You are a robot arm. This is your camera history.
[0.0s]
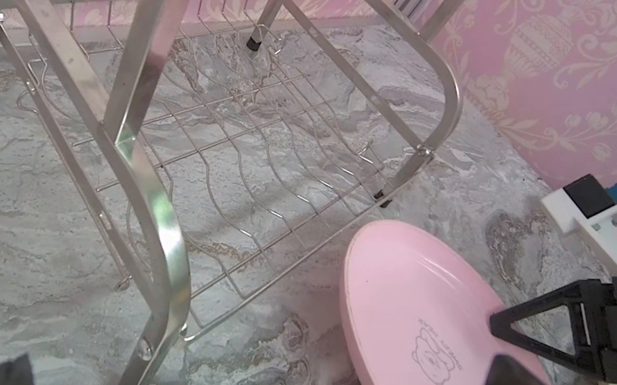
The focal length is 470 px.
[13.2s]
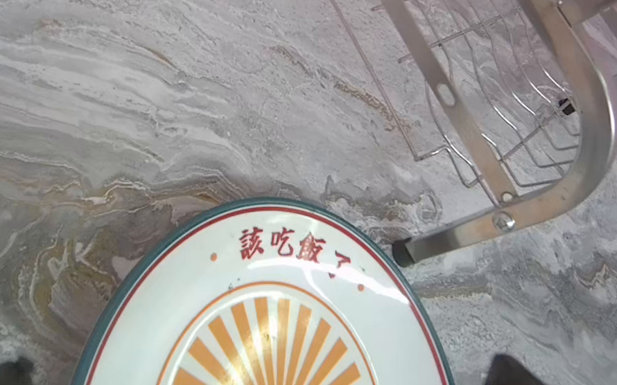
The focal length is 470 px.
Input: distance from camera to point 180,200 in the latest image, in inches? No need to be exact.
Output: About 10in
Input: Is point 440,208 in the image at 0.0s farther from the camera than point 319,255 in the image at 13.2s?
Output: Yes
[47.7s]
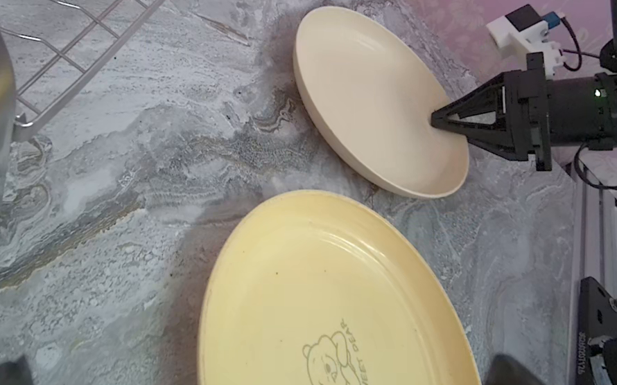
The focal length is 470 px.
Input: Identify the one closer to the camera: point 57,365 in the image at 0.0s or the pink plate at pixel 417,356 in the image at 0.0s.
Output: Point 57,365 in the image at 0.0s
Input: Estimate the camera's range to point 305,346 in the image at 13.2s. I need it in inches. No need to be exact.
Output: About 10in
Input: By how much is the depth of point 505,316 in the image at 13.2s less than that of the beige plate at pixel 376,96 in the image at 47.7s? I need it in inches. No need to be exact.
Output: 4in
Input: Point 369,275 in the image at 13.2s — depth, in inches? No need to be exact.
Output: About 11in
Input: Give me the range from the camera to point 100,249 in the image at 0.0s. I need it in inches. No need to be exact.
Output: About 13in
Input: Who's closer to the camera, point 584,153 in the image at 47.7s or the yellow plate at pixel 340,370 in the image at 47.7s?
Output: The yellow plate at pixel 340,370 in the image at 47.7s
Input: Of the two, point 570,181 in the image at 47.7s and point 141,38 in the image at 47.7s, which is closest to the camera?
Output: Point 141,38 in the image at 47.7s
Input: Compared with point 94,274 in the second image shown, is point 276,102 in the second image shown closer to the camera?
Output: No
